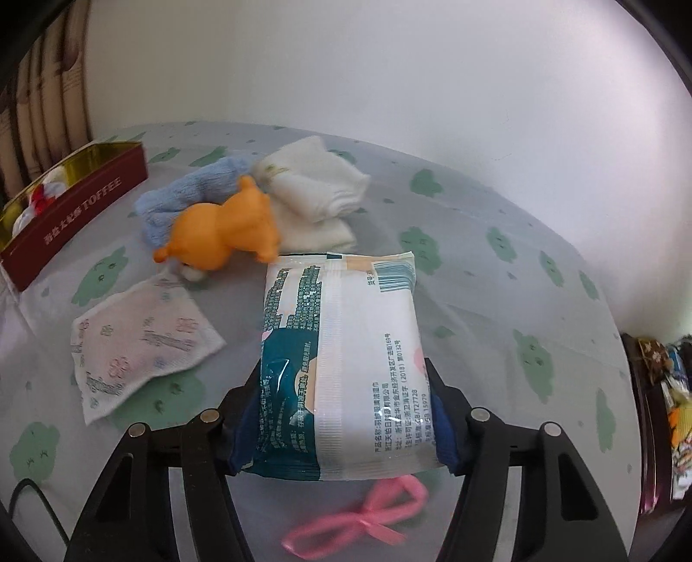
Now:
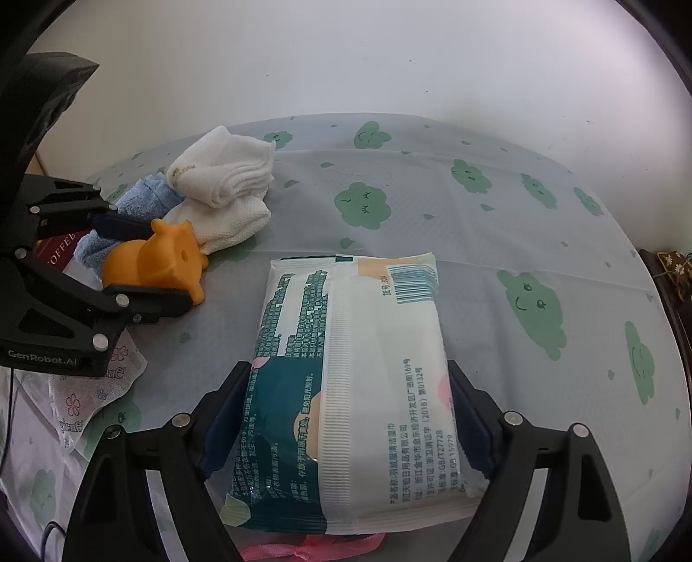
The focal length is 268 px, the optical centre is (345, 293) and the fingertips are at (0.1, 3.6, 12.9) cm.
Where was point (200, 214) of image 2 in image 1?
[287, 220]
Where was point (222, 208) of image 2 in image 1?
[313, 223]
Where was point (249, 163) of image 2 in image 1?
[346, 189]
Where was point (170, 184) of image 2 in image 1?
[258, 176]
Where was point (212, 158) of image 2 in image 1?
[308, 169]
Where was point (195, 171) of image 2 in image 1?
[293, 177]
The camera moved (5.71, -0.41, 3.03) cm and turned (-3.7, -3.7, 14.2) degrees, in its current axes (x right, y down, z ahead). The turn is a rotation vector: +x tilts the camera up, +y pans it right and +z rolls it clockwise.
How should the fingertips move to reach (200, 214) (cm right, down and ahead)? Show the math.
Same point in image 1: (287, 220)
Lens distortion: too large to triangulate
Estimated depth ~ 16.1 cm
Right of the camera ~ -10.1 cm
Down from the camera ~ -5.5 cm
Offset = (right, down, depth) - fingertips = (-10.1, -5.5, 16.1) - (0.1, 3.6, 12.9) = (-10.2, -9.1, 3.2) cm
If I closed now, would that point be between the fingertips? no
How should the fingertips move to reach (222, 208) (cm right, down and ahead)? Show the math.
Same point in image 1: (313, 223)
Lens distortion: too large to triangulate
Estimated depth ~ 16.1 cm
Right of the camera ~ -8.3 cm
Down from the camera ~ -5.8 cm
Offset = (right, down, depth) - fingertips = (-8.3, -5.8, 16.1) - (0.1, 3.6, 12.9) = (-8.4, -9.4, 3.2) cm
If I closed now, would that point be between the fingertips? no
